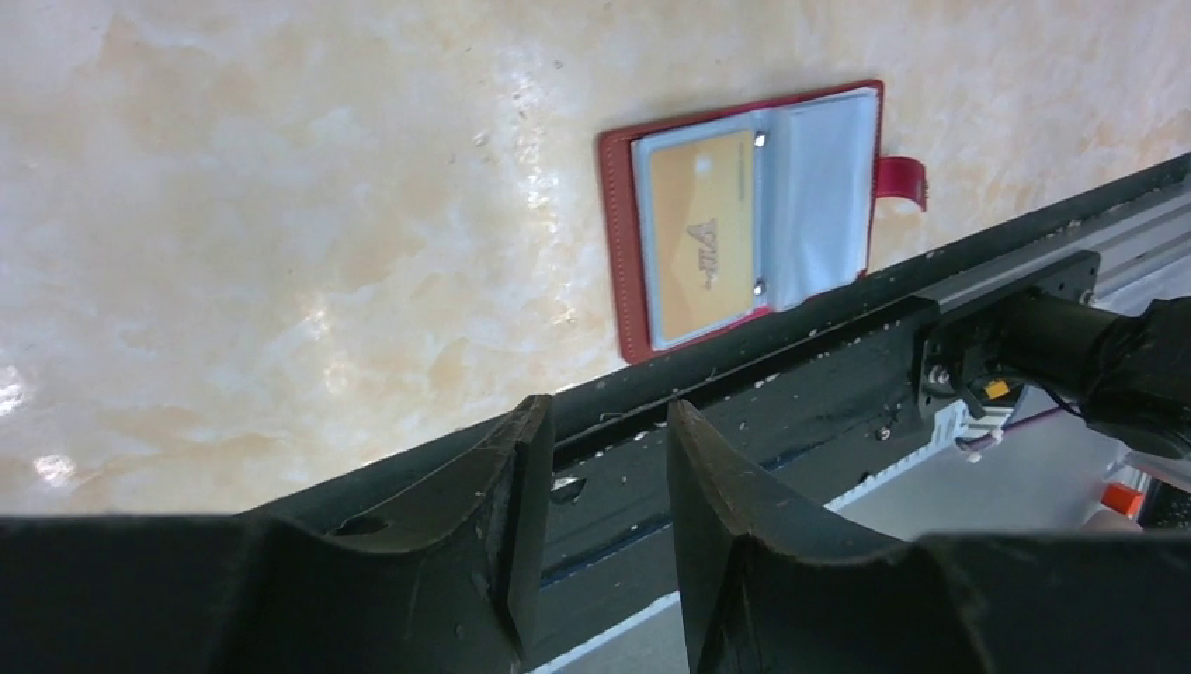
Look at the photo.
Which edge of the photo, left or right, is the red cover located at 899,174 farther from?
left
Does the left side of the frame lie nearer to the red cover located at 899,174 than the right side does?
no
